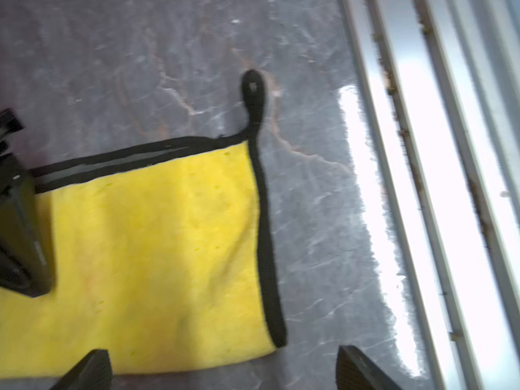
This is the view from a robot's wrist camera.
How far to go forward till I'm level with the yellow cloth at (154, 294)?
(a) 78 millimetres (b) 147 millimetres
Answer:
a
Looking at the image, is the yellow cloth situated on the gripper's left or right?
(a) right (b) left
Answer:
b
